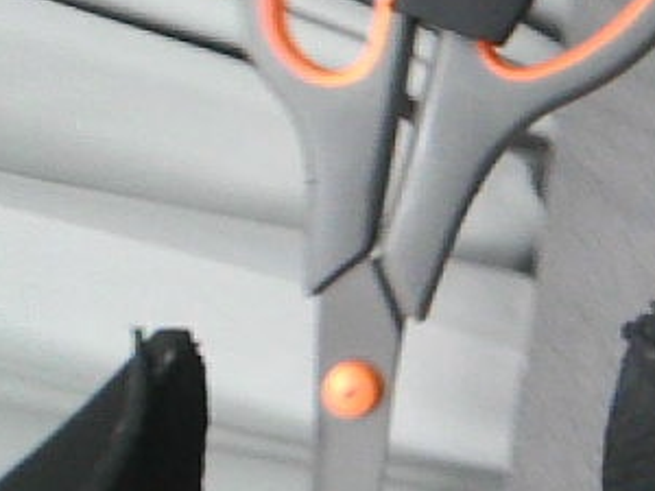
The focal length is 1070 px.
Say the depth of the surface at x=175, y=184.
About 68.5 cm from the camera.
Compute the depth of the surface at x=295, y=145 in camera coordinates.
71.6 cm from the camera.
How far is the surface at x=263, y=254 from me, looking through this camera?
About 65.0 cm.
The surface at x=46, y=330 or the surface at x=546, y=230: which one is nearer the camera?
It looks like the surface at x=46, y=330 is nearer.
